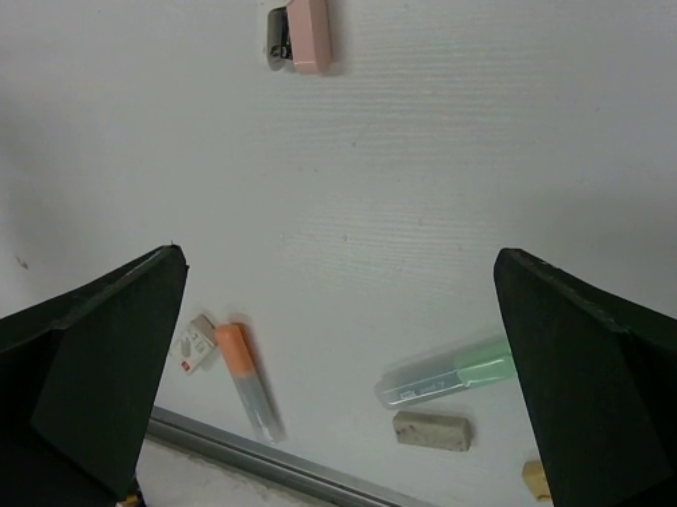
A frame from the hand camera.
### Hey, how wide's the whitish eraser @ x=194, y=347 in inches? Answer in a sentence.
That'd be about 1.2 in.

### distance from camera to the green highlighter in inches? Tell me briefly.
About 13.1 in.

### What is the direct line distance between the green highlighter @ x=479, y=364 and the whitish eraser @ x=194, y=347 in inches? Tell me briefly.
Just about 9.8 in.

